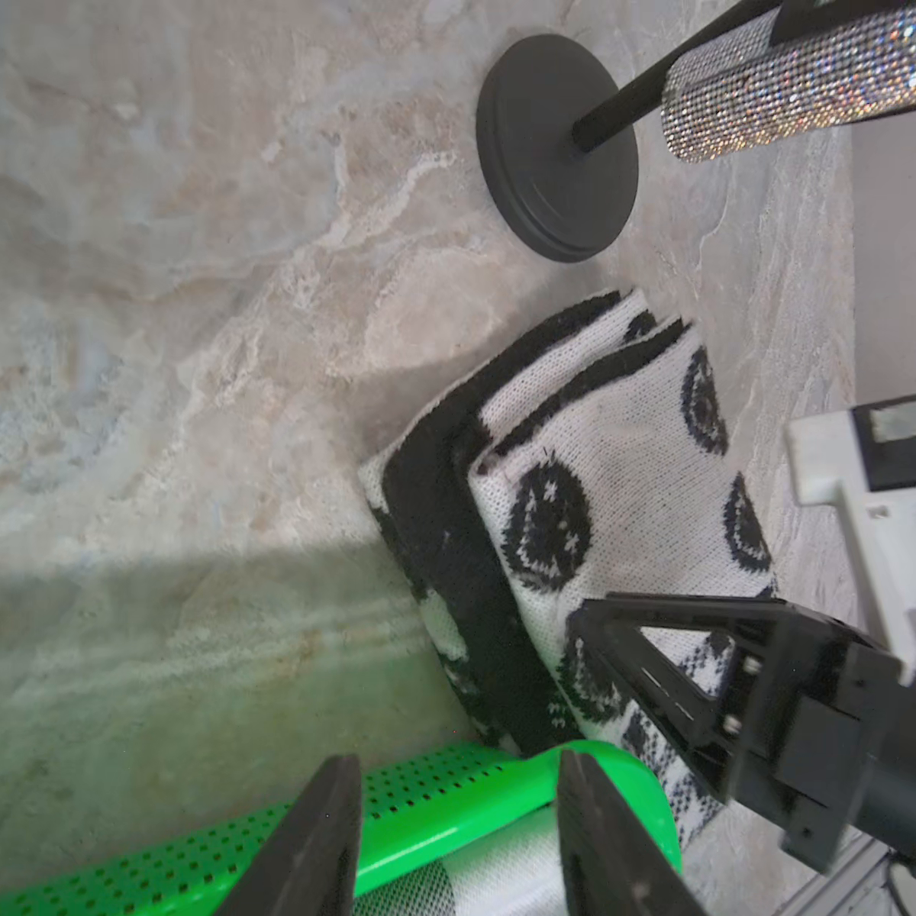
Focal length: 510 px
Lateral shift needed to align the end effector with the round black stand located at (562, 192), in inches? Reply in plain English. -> The side-to-side move that centers the gripper on the round black stand located at (562, 192) is 2.0 inches right.
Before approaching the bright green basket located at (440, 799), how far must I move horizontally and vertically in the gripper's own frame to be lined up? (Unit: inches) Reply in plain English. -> The sideways and vertical offset from the gripper's axis to the bright green basket located at (440, 799) is 0.4 inches left and 3.0 inches down.
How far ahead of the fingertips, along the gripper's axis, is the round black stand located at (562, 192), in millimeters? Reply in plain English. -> Counting only the direction the gripper points, the round black stand located at (562, 192) is ahead of the jaw tips by 256 millimeters.
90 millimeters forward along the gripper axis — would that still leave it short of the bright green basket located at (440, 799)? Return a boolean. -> False
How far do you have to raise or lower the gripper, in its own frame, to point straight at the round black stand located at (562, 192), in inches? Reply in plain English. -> The up/down offset of the round black stand located at (562, 192) from the tool axis, in the gripper's frame, is 3.4 inches up.
